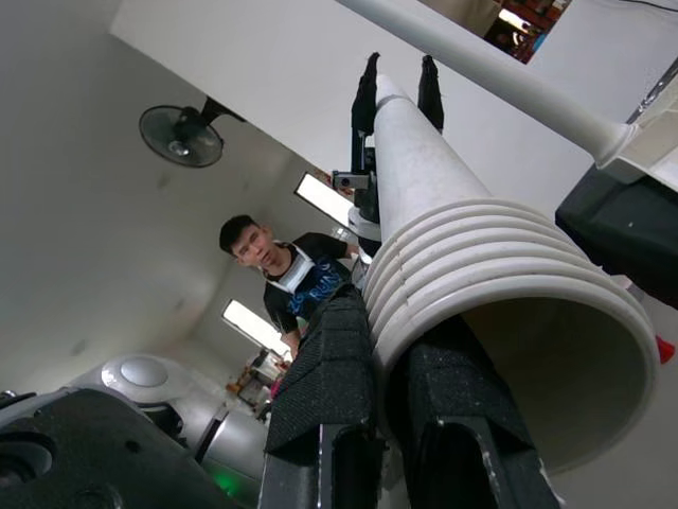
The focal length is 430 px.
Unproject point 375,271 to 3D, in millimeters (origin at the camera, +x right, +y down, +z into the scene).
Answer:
(7, 5, 87)

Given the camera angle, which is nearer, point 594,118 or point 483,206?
point 483,206

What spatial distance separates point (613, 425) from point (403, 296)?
0.046m

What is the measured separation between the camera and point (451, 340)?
66 millimetres

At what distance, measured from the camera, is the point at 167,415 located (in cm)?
29.8

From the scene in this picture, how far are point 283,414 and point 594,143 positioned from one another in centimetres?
52.0

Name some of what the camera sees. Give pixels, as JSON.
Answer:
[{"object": "fan", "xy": [181, 134]}, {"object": "person", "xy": [286, 271]}]

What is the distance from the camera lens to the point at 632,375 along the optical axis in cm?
7.3

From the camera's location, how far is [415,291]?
71 mm

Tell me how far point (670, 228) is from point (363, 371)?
42.8 cm

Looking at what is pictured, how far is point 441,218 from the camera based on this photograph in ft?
0.260

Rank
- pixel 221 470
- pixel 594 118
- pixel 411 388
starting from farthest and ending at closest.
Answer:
pixel 594 118, pixel 221 470, pixel 411 388

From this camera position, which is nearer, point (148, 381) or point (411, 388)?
point (411, 388)

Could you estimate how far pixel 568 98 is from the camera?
1.576 feet

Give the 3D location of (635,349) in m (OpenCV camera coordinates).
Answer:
(0.050, 0.017, 0.071)

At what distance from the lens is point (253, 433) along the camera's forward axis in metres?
0.311

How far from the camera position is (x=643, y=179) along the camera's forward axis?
0.457m
